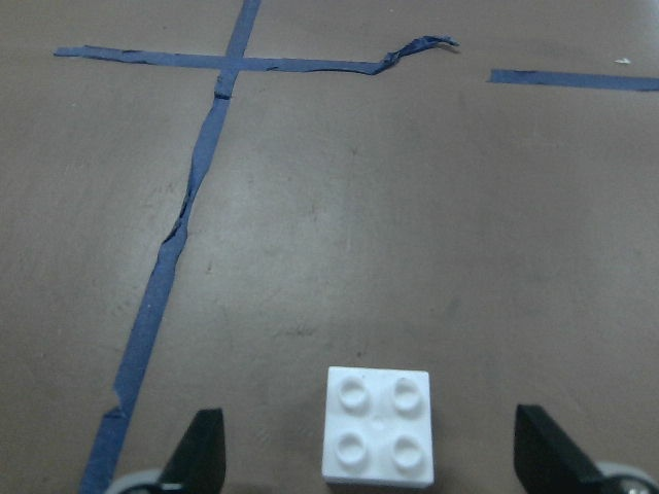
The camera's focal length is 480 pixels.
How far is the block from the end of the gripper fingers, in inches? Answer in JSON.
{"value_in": 0.8}
